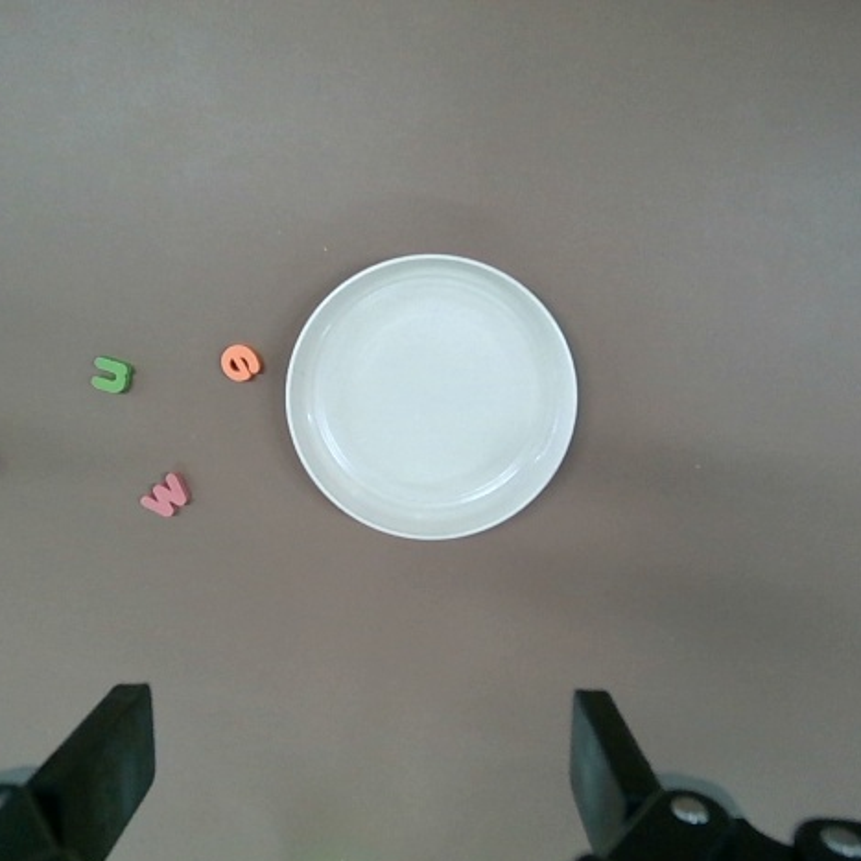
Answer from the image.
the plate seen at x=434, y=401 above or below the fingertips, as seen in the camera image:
above
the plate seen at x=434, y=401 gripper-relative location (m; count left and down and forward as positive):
-0.027, -0.051, 0.352
